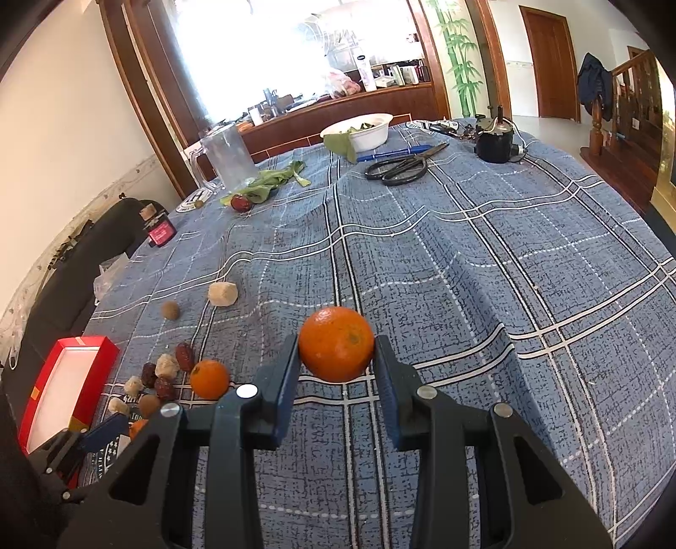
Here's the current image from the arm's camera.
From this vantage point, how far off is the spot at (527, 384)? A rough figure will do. 10 cm
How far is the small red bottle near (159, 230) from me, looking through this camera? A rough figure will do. 45 cm
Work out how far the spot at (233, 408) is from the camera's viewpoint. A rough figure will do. 7 cm
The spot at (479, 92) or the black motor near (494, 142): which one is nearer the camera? the black motor near (494, 142)
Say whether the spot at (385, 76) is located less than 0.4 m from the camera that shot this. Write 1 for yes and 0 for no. 0
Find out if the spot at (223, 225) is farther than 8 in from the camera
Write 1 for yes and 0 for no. 1
